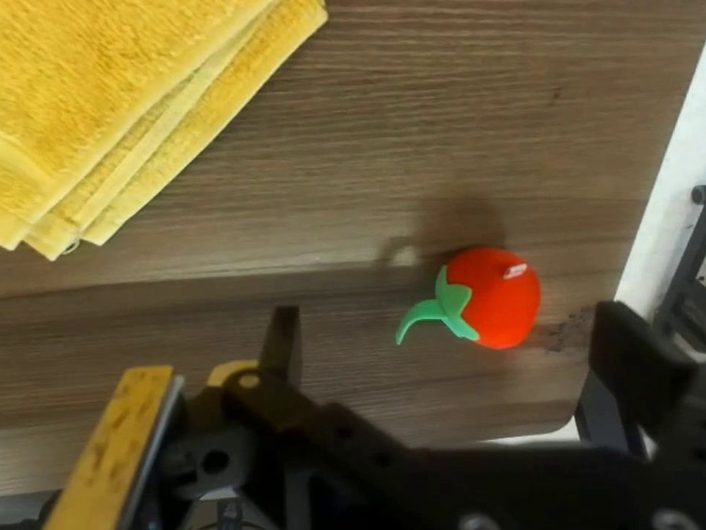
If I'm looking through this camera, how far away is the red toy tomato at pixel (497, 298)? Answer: 27.2 cm
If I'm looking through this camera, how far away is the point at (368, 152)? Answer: 26.1 cm
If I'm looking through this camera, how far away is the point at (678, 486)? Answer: 7.4 cm
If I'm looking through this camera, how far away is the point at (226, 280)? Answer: 28.9 cm
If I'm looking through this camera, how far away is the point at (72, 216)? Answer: 24.8 cm
